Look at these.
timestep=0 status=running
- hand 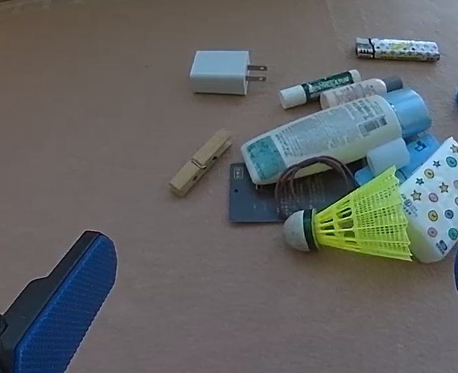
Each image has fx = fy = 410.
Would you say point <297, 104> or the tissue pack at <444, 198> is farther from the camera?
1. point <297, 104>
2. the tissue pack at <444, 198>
1
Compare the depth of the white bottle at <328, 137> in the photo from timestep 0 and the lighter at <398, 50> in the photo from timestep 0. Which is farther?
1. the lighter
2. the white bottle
1
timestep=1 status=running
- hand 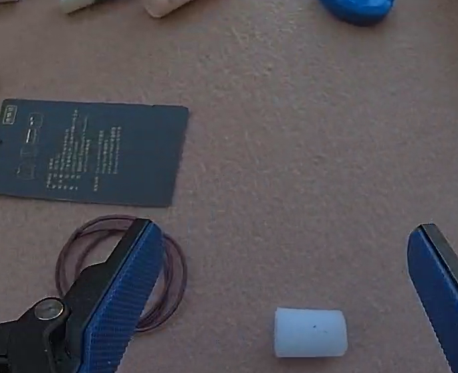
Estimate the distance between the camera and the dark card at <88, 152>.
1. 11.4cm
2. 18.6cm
2
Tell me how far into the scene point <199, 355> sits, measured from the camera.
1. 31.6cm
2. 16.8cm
2
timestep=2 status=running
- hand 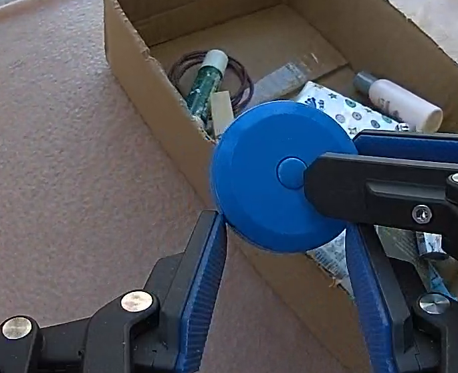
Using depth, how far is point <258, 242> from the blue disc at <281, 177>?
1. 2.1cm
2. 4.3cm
1
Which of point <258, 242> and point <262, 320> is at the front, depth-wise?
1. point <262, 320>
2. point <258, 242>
2
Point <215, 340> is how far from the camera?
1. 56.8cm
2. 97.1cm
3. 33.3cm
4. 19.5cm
4
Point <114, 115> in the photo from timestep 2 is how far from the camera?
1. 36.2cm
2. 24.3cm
2
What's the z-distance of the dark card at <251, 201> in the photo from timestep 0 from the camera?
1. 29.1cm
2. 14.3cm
1
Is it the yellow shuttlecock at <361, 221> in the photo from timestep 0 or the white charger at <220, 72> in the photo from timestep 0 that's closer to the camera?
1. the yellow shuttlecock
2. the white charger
1
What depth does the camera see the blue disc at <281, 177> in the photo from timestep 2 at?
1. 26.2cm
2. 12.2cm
2
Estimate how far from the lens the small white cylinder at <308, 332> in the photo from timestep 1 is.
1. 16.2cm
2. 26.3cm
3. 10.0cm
1
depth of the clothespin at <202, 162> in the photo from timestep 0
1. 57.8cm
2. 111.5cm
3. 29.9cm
3
